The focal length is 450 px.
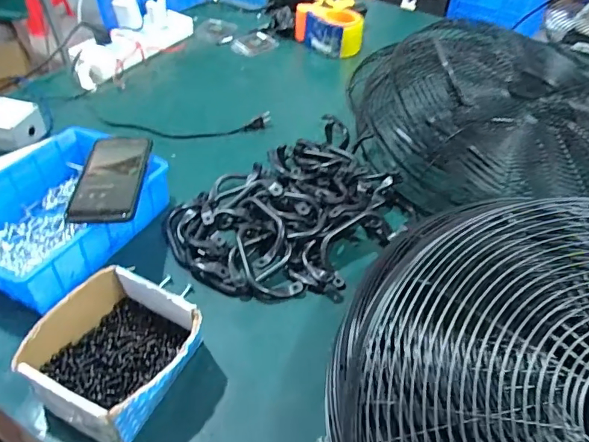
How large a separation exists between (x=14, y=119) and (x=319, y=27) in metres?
0.63

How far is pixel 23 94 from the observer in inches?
32.03

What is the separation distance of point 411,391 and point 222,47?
0.84 m

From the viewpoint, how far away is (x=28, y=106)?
71.5 centimetres

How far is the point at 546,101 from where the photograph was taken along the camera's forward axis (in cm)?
73.0

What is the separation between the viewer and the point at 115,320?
0.48 meters

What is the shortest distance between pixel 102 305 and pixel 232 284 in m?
0.15

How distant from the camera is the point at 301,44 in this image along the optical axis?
3.429 feet

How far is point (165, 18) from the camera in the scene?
3.163 feet

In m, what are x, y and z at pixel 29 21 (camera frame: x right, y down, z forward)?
(-1.220, -0.920, 2.054)

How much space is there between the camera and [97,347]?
45.1cm

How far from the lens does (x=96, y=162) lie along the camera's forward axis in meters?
0.57

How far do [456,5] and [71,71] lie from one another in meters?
2.36

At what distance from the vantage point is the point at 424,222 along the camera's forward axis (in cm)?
47.9

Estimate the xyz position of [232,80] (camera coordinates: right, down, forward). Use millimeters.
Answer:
(-124, -283, 898)

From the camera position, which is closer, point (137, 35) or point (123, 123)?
point (123, 123)

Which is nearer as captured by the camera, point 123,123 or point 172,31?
point 123,123

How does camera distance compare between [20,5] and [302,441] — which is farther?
[20,5]

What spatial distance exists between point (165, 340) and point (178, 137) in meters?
0.41

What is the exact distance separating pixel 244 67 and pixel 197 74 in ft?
0.33

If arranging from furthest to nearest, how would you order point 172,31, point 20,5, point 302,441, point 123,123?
point 20,5 > point 172,31 > point 123,123 > point 302,441

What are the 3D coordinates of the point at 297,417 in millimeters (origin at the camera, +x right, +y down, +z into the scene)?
(3, 193, 440)

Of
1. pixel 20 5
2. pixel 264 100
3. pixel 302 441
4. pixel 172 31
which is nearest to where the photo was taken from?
pixel 302 441
